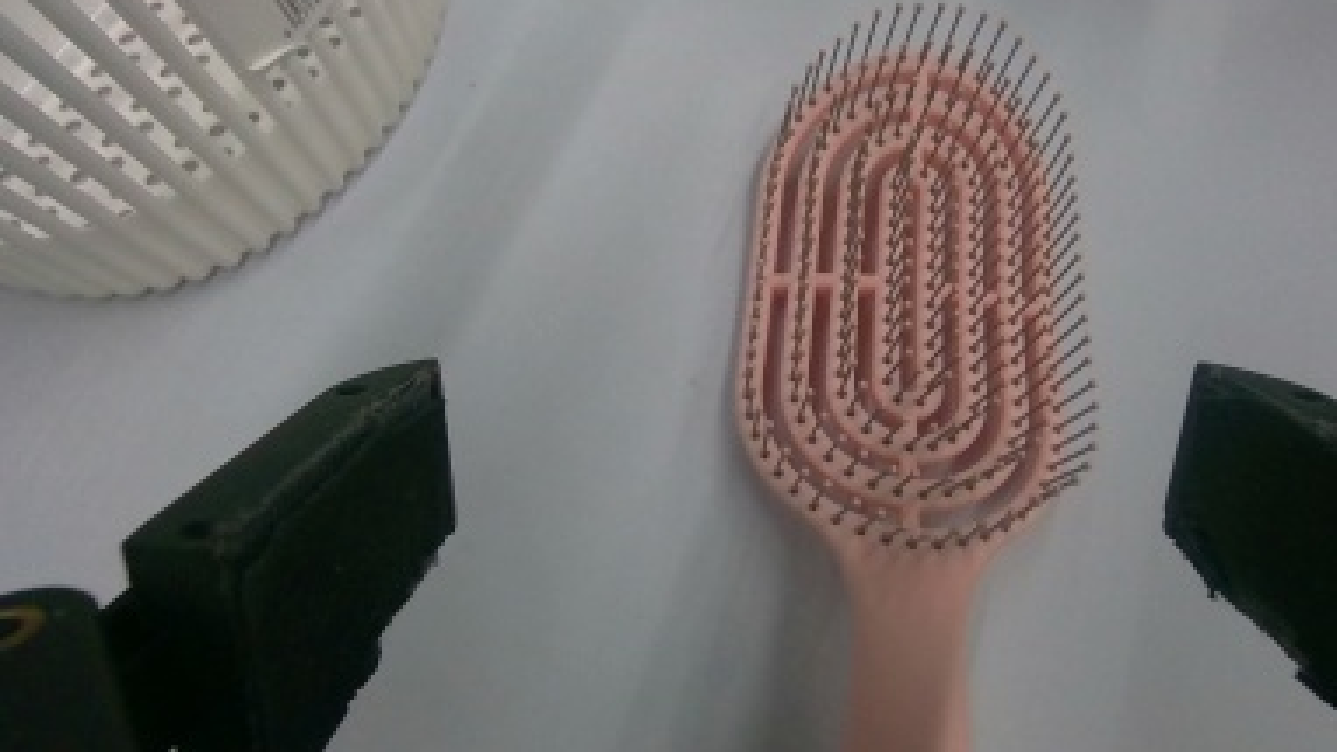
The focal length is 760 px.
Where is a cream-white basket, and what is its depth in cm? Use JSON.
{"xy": [176, 152], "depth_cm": 14.7}
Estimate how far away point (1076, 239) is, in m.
0.178
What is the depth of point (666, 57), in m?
0.214
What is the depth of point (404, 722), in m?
0.149
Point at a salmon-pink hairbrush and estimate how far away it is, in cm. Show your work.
Position in the image: (915, 365)
Opposite edges: (736, 381), (1090, 381)
Span in the image = 1090 − 736 = 354 px
Real span ≈ 8.3 cm
Distance = focal length × real span / span in the image = 760 × 8.3 / 354 = 17.8 cm
